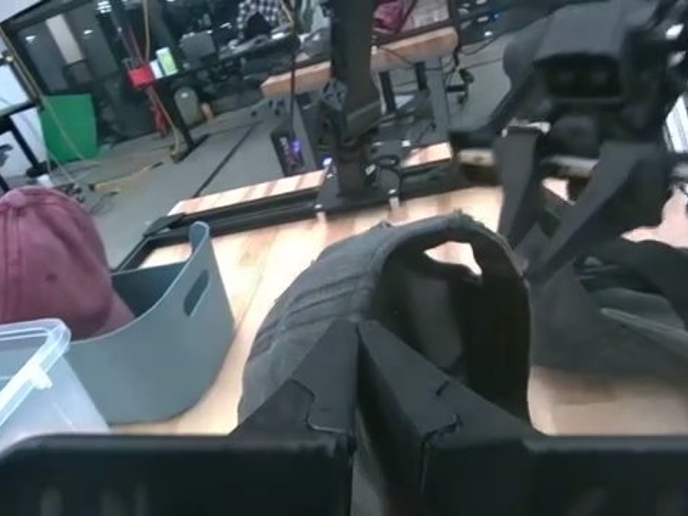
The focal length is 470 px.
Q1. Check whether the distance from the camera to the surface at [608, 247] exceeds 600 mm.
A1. Nope

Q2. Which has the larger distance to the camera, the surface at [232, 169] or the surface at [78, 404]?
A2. The surface at [232, 169]

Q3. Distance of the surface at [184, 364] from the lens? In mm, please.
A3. 402 mm

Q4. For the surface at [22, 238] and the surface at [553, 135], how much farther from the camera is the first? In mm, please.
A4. 61 mm

